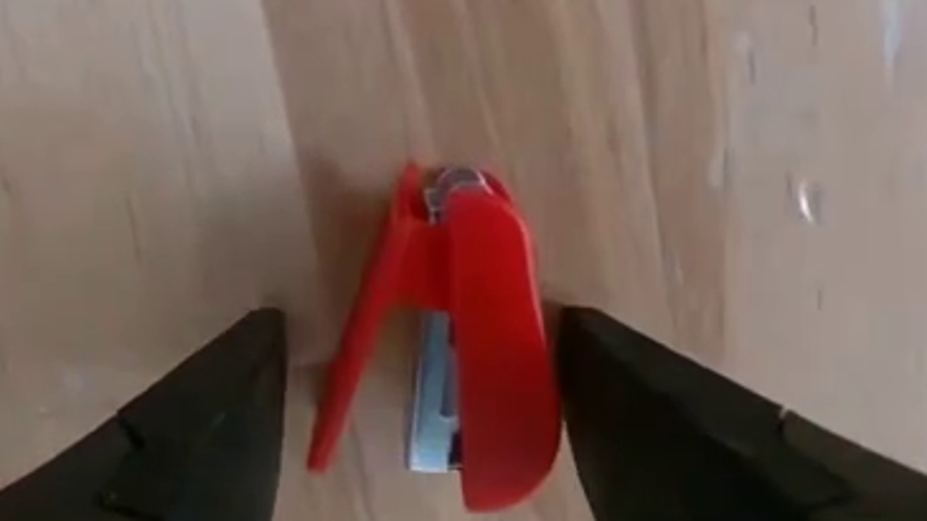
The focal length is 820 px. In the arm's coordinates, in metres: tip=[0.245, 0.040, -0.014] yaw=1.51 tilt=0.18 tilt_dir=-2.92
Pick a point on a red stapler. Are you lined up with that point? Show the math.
Red stapler: at (455, 339)
Going straight down, the gripper lands at: (434, 336)
Offset right in the image ≈ 0.002 m
Offset up in the image ≈ 0.004 m
Image right, in the arm's axes = (cos(yaw), sin(yaw)) = (cos(1.51), sin(1.51)) = (0.061, 0.998)
Image up, in the arm's axes = (-sin(yaw), cos(yaw)) = (-0.998, 0.061)
Move = offset right × image right + offset up × image up = 0.002 × (0.061, 0.998) + 0.004 × (-0.998, 0.061) = (-0.004, 0.002) m
Goal = tip + move = (0.245, 0.040) + (-0.004, 0.002) = (0.241, 0.042) m
Length of the move = √((-0.004)² + 0.002²) = 0.004 m
Lined up (within 0.02 m)? 0.004 < 0.02, so yes
